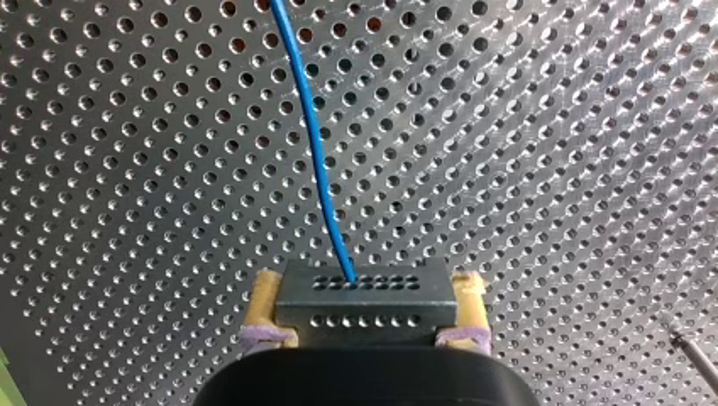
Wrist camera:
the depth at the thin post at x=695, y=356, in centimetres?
About 39.9 centimetres from the camera.
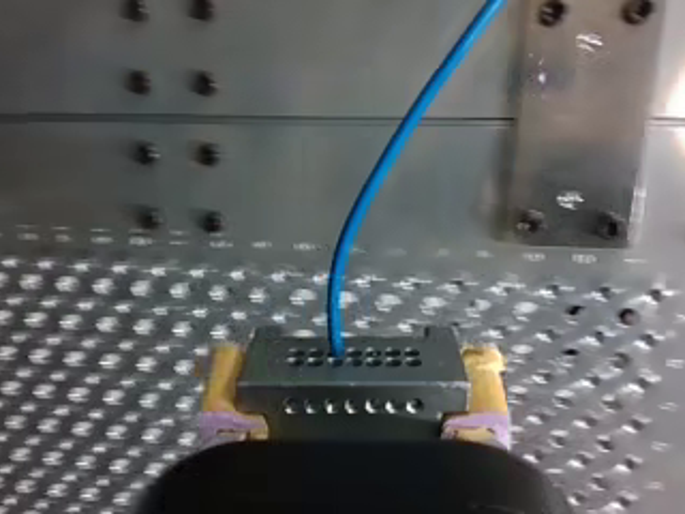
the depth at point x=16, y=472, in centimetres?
About 35.8 centimetres from the camera.
